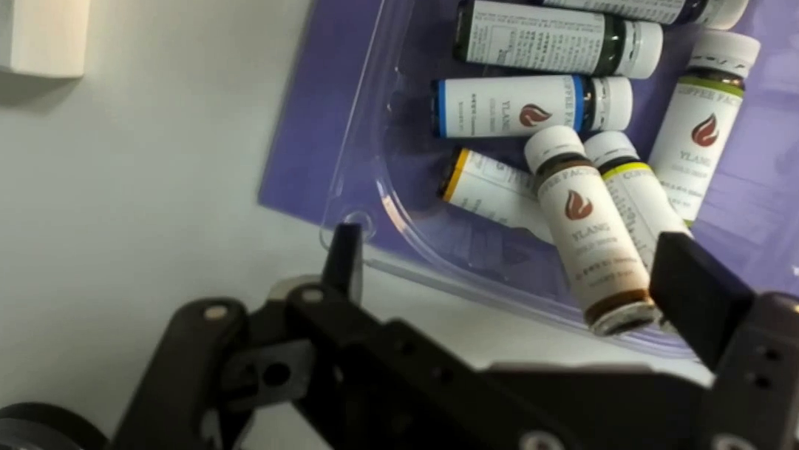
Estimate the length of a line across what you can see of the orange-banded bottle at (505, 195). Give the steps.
Real size ≈ 2.4 cm
Edges: (495, 222), (517, 168)
Apparent size = √((517 - 495)² + (222 - 168)²) = 58 px
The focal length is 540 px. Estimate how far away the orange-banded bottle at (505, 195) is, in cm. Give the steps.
Distance = focal length × real size / apparent size = 540 × 2.4 / 58 = 22.3 cm
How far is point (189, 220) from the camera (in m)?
0.26
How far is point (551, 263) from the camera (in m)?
0.24
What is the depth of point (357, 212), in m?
0.25
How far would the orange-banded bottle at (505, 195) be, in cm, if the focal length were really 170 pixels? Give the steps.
Distance = focal length × real size / apparent size = 170 × 2.4 / 58 = 7.0 cm
